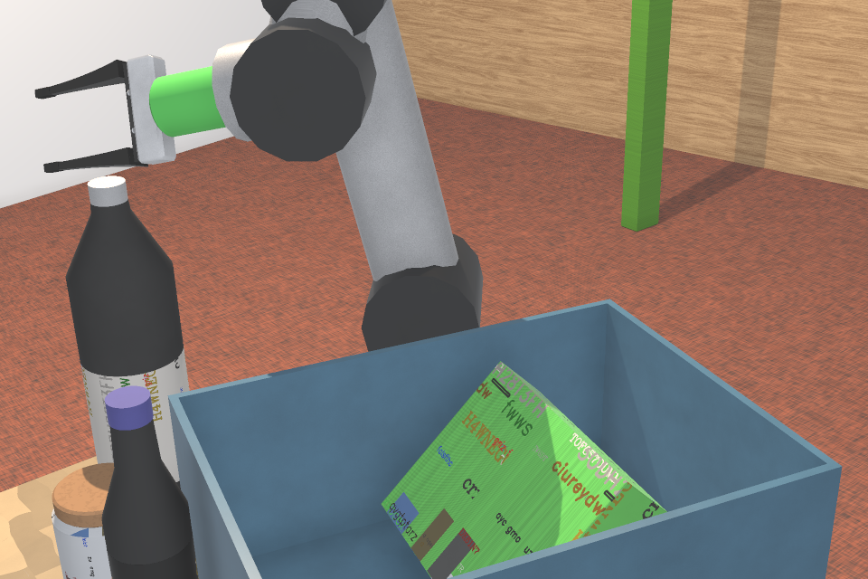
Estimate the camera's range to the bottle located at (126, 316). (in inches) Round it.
The depth is 36 inches.
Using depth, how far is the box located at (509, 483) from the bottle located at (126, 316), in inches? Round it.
They're about 13 inches apart.
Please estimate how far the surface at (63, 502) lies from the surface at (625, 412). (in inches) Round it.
About 19 inches, straight-line.
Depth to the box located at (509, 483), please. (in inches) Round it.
Depth: 34 inches.
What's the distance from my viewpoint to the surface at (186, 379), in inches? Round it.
The surface at (186, 379) sits about 39 inches away.
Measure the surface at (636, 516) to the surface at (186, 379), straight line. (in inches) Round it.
Around 16 inches, point to point.
